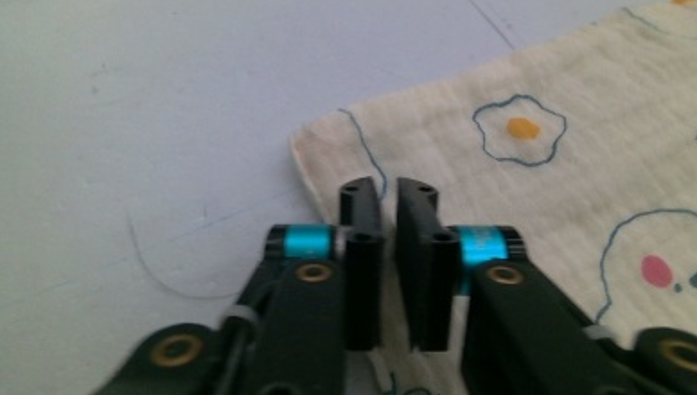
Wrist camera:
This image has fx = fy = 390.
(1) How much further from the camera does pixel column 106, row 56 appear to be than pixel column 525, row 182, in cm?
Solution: 2.9
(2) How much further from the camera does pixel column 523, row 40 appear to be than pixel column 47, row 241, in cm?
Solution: 3.0
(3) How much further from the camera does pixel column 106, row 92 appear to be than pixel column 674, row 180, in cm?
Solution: 2.2
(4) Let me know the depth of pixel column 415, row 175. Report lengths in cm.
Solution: 10.7
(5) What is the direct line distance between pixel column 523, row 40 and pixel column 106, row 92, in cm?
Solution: 15.7
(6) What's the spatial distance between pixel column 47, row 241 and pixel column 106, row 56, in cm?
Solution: 7.6
